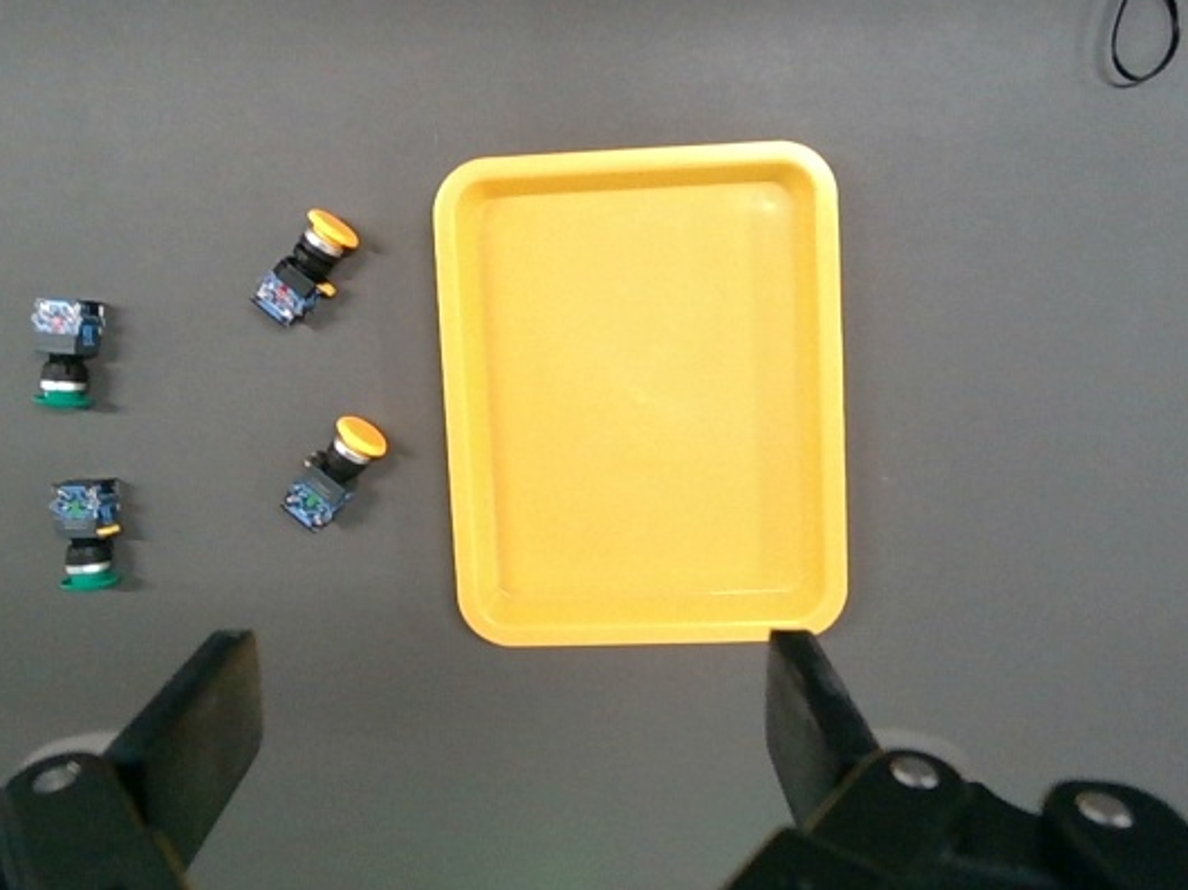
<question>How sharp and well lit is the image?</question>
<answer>The lighting is fairly even with soft shadows, and the image is a little soft and grainy but clear enough to make out the objects.</answer>
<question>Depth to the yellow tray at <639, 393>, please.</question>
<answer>Around 605 mm.</answer>
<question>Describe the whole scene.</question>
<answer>A yellow tray lies empty on a plain grey surface, with four push-button switches to its left, two with yellow-orange caps and two with green caps. Part of a thin black loop shows at the top right. The dark fingers of a gripper reach in from the bottom edge.</answer>
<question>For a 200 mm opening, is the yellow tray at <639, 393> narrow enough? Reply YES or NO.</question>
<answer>NO.</answer>
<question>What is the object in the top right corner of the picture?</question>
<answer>It is a loop of thin black cord or cable, partly cut off by the edge of the picture.</answer>
